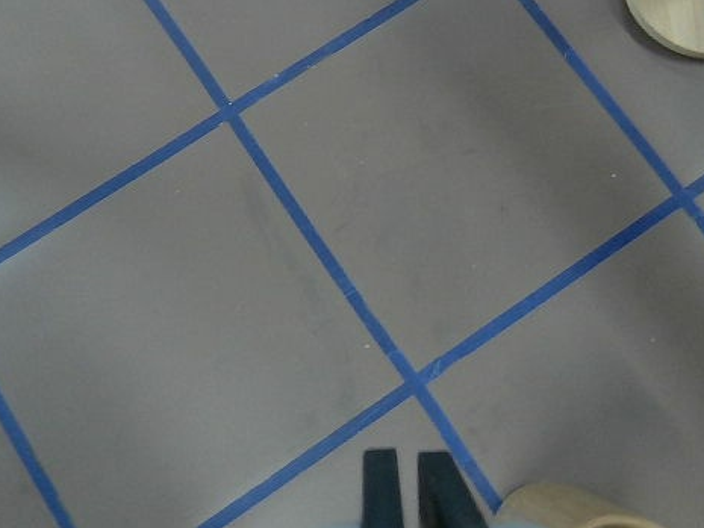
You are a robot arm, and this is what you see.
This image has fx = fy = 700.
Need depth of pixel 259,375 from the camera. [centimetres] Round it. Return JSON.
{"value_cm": 49}
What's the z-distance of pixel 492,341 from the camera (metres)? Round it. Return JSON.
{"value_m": 0.49}
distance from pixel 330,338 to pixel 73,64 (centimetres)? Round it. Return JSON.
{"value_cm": 28}
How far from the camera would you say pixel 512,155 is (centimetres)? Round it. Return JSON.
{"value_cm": 51}
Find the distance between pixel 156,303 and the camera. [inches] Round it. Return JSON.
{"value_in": 20}
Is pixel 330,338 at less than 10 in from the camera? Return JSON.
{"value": false}
